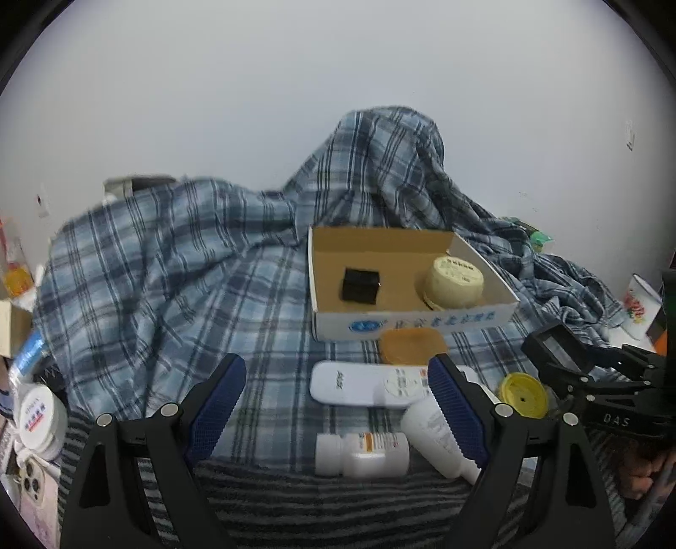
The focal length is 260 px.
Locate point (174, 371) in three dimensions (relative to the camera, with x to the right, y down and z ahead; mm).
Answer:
(-140, 74, 181)

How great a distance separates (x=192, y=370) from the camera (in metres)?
0.19

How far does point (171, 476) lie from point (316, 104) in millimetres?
521

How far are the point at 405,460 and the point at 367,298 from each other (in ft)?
0.61

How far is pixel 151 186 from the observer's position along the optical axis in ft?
1.21

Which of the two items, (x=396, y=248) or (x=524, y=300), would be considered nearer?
(x=524, y=300)

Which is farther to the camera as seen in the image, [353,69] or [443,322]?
[353,69]

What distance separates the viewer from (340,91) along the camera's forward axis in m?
0.39

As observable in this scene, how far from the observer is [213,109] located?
36.7 cm

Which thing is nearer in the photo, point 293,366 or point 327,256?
point 293,366

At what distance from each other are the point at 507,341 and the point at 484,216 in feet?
0.80

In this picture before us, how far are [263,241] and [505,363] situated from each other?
1.128ft

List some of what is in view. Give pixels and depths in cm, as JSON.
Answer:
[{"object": "white squeeze bottle", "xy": [434, 434], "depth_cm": 13.4}, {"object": "white remote control", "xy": [363, 384], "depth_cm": 19.2}, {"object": "cream round tub", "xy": [453, 284], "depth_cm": 26.2}, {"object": "small black cube", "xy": [359, 286], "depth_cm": 28.3}, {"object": "open cardboard box", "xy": [422, 324], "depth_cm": 24.5}, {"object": "plain white wall", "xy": [295, 84], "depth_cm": 36.7}]

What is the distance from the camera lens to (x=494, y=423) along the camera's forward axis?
62 millimetres

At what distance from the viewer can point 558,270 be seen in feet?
1.29

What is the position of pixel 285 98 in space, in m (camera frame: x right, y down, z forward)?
(-0.096, -0.343, 0.381)

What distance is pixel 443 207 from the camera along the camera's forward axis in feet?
1.33

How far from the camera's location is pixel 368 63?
1.163 ft
